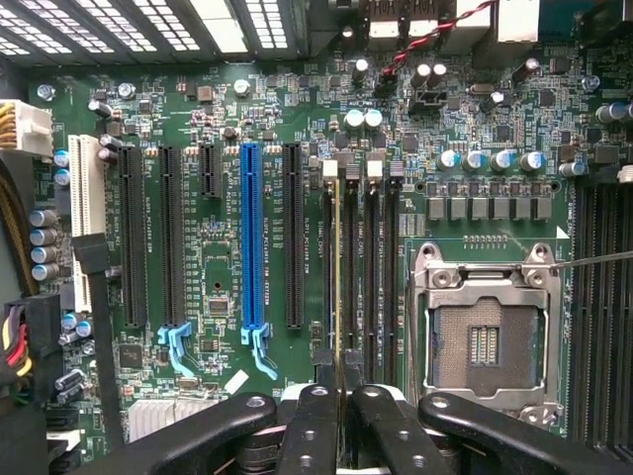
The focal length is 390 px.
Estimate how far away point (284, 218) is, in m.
0.193
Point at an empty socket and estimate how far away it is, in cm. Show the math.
Pixel: (482, 337)
Edge pixels: (413, 326), (558, 327)
Size in the image = √((558 − 413)² + (327 − 326)²) = 145 px
True size ≈ 7.2 cm
Distance from the camera = focal length × true size ÷ size in the image = 390 × 7.2 ÷ 145 = 19.4 cm
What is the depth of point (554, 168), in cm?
19.0
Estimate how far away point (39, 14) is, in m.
0.149
